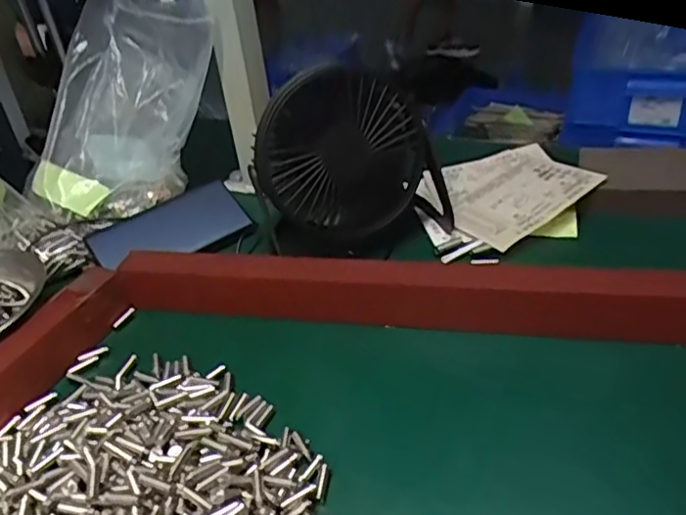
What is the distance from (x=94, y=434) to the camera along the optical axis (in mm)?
356

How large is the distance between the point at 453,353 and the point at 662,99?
0.806 metres

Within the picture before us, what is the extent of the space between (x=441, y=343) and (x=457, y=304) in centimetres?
3.8

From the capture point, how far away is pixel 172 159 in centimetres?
57.9

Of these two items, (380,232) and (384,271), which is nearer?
(384,271)

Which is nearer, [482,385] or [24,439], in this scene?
[24,439]

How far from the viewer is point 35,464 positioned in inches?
13.69

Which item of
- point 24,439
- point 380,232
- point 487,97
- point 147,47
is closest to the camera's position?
point 24,439

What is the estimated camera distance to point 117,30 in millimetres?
560

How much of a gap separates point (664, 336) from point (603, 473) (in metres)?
0.150

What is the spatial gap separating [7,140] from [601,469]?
717 mm

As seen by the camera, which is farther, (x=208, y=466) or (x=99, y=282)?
(x=99, y=282)

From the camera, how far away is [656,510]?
49.1 centimetres

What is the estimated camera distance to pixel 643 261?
0.552 m

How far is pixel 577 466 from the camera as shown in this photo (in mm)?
479

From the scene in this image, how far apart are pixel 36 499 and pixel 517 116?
148.8 cm

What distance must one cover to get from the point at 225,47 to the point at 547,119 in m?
1.209

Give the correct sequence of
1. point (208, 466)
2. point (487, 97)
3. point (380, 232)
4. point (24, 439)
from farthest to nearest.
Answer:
point (487, 97) → point (380, 232) → point (24, 439) → point (208, 466)

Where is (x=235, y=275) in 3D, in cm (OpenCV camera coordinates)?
(-7.6, 1.3, 45.1)

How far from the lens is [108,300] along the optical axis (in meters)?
0.471

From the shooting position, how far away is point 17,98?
69.6cm

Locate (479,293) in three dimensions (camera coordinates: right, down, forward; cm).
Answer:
(8.5, 2.2, 39.8)

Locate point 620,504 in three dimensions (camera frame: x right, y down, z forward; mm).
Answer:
(214, 191, 493)
